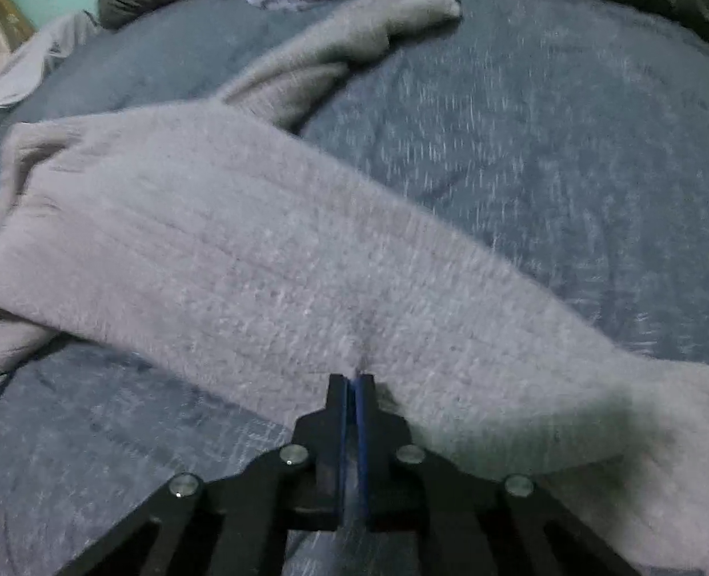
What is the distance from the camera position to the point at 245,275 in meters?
0.16

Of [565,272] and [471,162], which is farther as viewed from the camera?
[471,162]

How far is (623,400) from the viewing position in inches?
4.95

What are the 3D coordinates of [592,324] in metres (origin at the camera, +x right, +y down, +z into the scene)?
(0.129, 0.019, 0.158)

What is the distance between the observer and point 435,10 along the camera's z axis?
317 millimetres

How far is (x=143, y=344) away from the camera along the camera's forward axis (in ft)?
0.52

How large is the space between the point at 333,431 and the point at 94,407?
188 mm

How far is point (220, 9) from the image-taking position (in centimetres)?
50.6

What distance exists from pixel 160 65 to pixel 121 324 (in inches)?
18.61

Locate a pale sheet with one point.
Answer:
(7, 76)

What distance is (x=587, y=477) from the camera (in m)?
0.12

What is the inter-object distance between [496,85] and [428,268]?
22.1cm

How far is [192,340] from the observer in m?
0.15

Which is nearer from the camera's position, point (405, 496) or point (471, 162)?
point (405, 496)

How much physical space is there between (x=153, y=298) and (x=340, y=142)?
0.17 meters

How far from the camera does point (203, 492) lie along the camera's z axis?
6.4 cm

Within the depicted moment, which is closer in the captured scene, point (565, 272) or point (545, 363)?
point (545, 363)

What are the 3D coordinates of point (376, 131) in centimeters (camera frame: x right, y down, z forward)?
(1.6, -11.7, 24.5)
